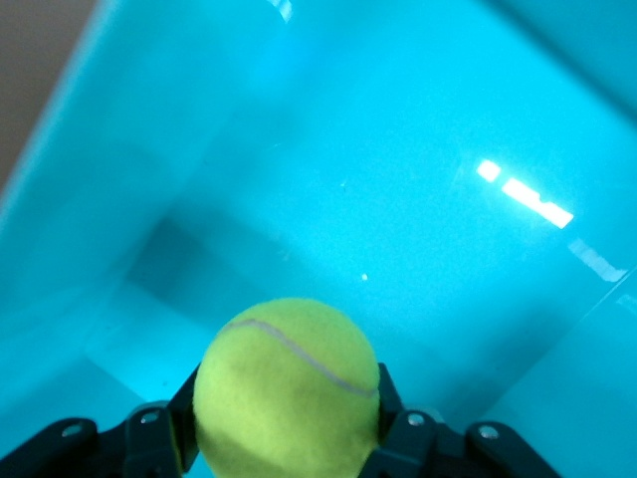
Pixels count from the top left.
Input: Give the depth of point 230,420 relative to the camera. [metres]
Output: 0.118 metres
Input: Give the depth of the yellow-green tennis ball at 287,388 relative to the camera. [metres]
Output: 0.121 metres
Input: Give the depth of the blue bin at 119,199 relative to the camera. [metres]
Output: 0.170 metres
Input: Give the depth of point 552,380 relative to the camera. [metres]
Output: 0.207 metres
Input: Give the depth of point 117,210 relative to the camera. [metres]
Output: 0.174 metres
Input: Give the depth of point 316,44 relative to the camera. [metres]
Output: 0.194 metres
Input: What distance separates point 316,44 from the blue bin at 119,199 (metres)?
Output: 0.121 metres
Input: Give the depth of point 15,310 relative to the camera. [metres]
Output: 0.157 metres
